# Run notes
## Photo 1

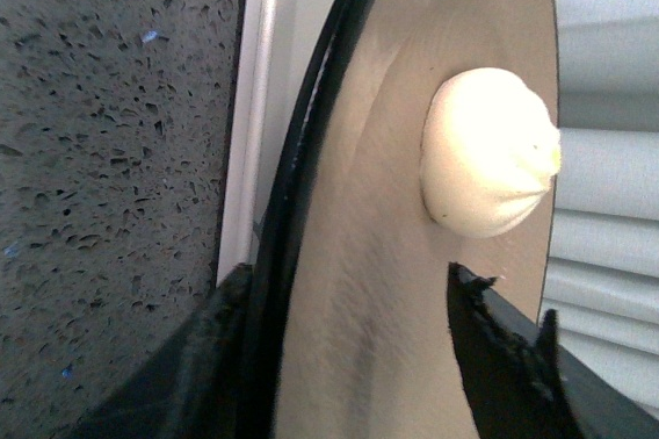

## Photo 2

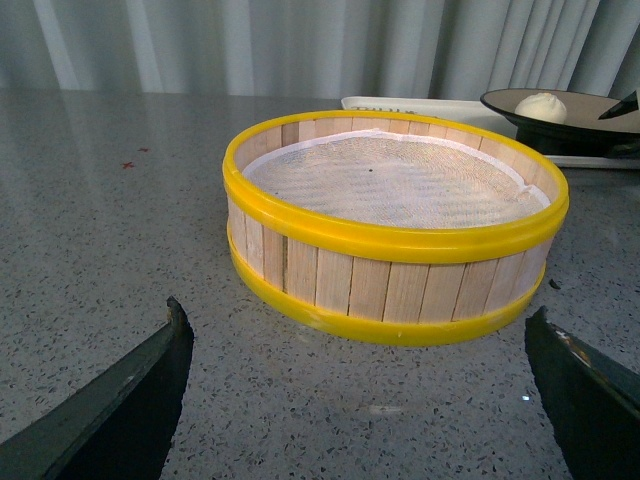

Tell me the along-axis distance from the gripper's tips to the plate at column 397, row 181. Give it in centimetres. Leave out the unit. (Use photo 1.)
4.2
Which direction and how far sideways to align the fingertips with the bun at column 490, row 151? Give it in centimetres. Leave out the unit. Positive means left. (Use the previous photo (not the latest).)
-4.7
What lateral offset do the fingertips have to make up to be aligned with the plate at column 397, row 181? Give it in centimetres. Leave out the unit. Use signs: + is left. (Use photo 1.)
-2.0
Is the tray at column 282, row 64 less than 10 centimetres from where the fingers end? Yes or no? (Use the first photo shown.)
yes
